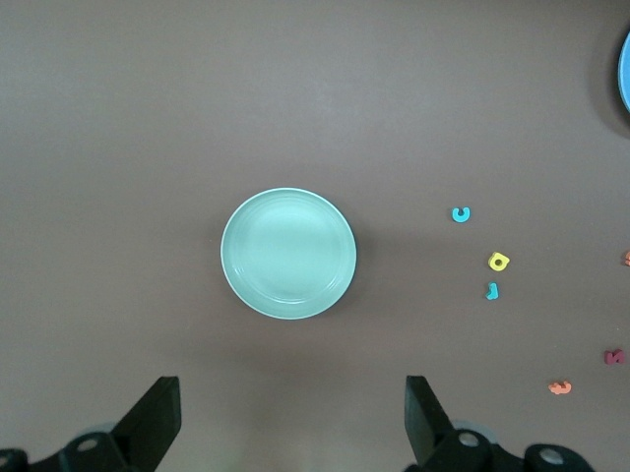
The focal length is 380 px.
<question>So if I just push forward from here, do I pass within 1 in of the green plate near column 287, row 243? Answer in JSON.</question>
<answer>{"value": false}</answer>
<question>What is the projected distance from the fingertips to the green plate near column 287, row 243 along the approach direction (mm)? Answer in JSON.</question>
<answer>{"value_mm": 411}</answer>
